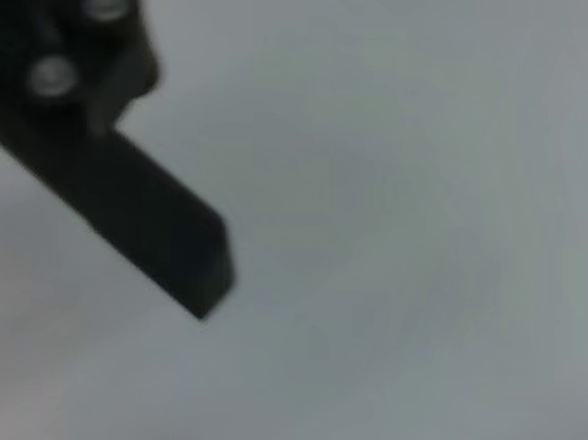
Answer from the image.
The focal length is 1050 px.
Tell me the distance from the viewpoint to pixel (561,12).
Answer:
23.9 cm
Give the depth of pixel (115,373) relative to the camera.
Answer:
22.7 cm
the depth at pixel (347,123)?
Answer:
23.8 cm
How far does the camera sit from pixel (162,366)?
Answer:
22.6 cm
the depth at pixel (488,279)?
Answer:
22.2 cm
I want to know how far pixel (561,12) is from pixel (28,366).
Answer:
14.2 cm
